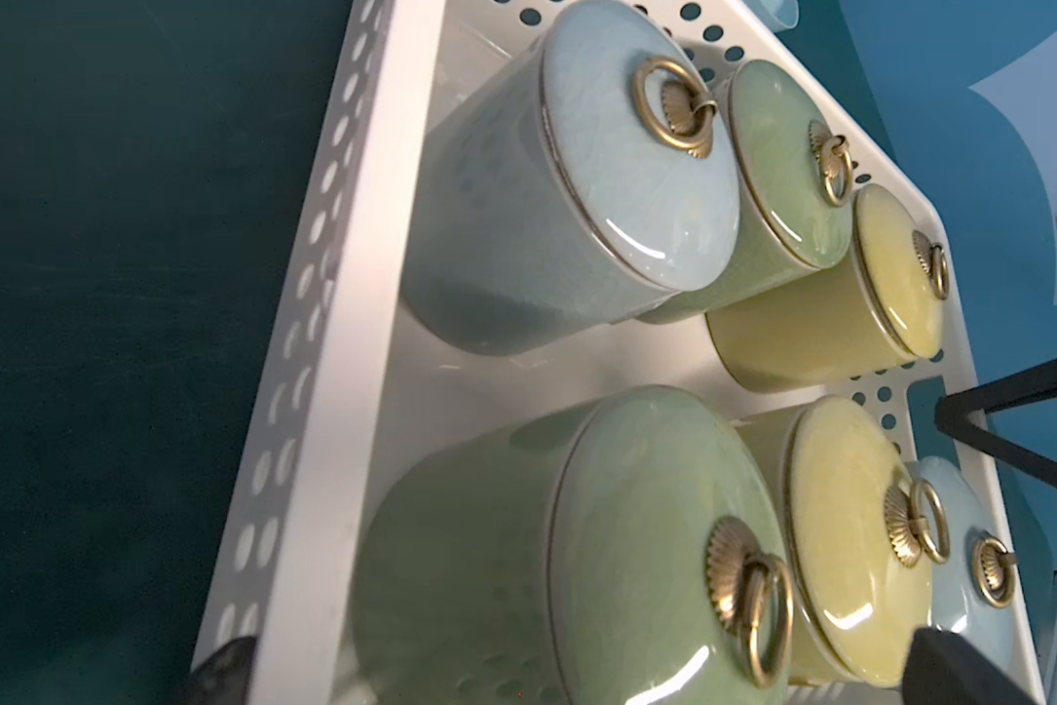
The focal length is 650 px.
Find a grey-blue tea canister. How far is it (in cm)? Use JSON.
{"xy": [574, 219], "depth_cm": 15.0}
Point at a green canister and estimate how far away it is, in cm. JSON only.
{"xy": [607, 643], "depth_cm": 11.7}
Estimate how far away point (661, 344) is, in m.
0.286
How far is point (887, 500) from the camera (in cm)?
19.7
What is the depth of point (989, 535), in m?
0.243
